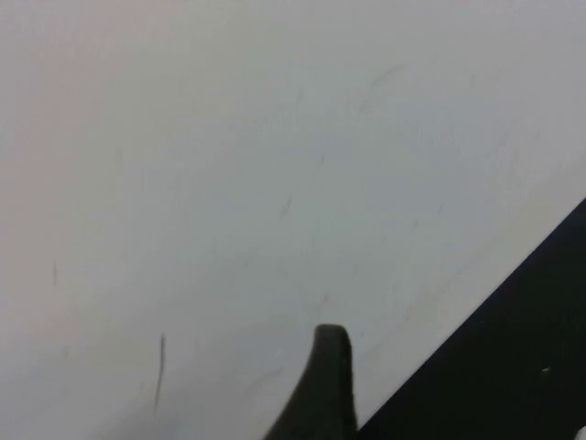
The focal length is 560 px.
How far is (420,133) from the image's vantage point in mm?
184

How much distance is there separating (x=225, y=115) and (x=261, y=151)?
0.051 ft

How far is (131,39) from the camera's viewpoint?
0.556 feet

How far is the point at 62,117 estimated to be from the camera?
0.543 feet

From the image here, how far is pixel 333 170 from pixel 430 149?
3.4 centimetres

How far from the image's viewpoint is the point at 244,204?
6.77 inches

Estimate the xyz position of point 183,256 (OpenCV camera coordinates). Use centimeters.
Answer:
(-3.4, 0.9, 16.8)

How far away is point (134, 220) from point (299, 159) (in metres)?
0.054

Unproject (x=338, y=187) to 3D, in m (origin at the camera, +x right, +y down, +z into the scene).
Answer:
(0.014, -0.012, 0.177)

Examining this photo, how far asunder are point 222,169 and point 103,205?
0.036 m

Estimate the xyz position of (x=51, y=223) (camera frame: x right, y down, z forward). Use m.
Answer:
(-0.071, -0.001, 0.163)

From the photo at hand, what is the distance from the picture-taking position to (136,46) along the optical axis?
0.169 m

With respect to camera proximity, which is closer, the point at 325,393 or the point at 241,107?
the point at 325,393

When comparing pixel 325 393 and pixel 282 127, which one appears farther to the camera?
pixel 282 127

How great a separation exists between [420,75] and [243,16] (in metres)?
0.061

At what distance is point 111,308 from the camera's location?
165 mm

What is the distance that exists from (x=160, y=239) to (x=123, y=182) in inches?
0.79

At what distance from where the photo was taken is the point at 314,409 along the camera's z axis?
80mm

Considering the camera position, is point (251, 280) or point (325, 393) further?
point (251, 280)

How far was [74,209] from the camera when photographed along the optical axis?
0.164 meters

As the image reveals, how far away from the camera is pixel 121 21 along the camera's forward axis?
0.170 metres
